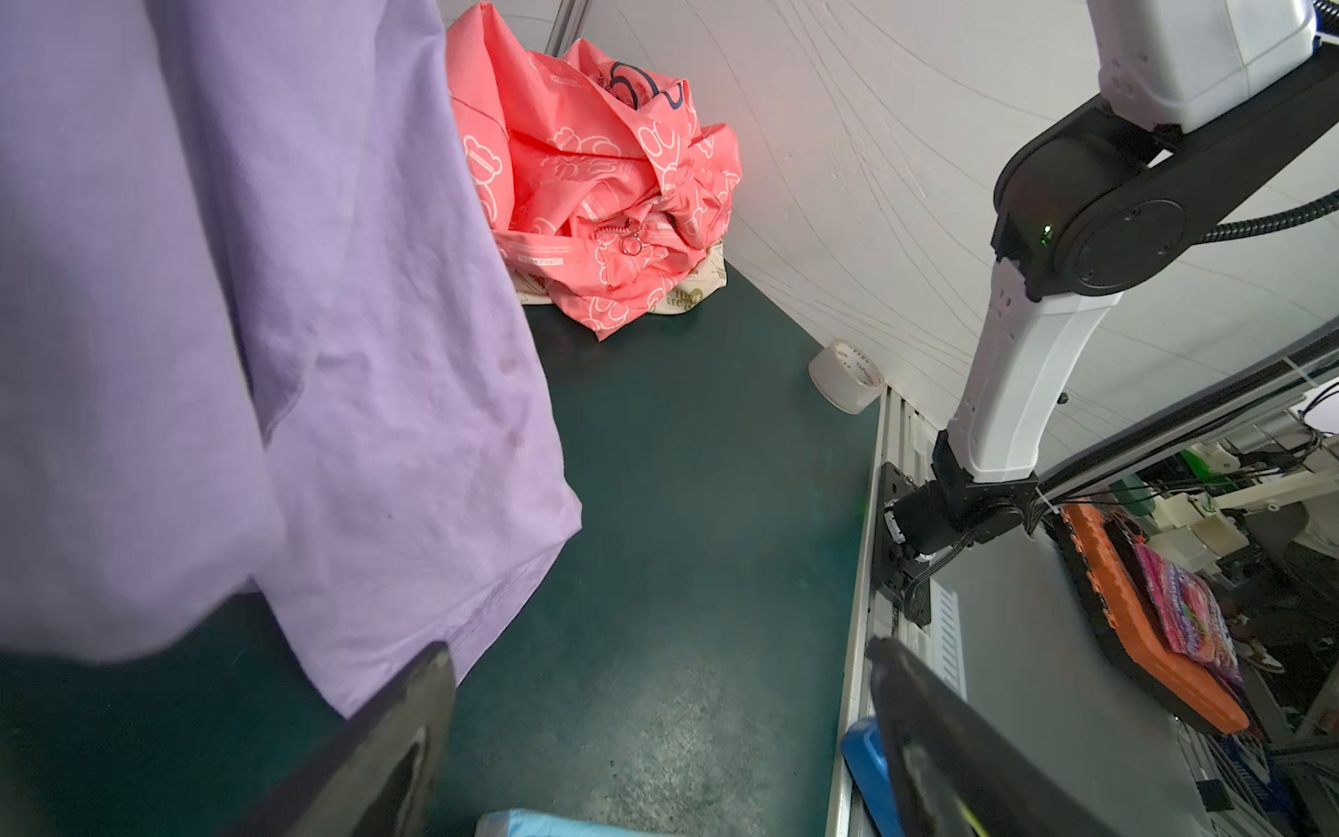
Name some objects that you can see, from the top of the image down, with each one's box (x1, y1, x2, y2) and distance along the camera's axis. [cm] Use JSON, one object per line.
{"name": "pink printed fabric", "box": [446, 3, 741, 340], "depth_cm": 41.3}
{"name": "beige patterned cloth", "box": [509, 241, 727, 315], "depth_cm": 57.7}
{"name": "tape roll", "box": [809, 339, 886, 414], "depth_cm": 64.4}
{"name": "orange tray", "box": [1053, 505, 1249, 734], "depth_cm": 62.4}
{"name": "blue plastic object", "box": [840, 716, 904, 837], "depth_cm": 33.6}

